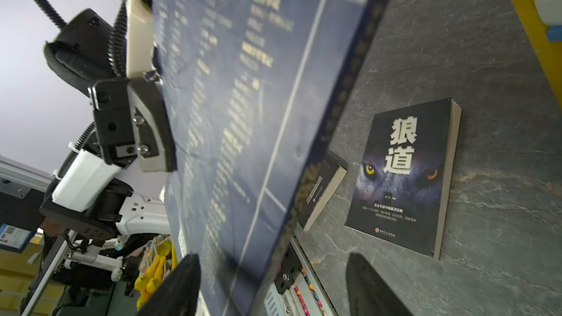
Input: Tapping the book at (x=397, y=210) on its left edge sends it which way, away from the centre or toward the centre of the image?
Output: away from the centre
Input: With sorted(objs, key=lambda o: o.x), would the book appear after or before a detection at the image's centre column?
Output: after
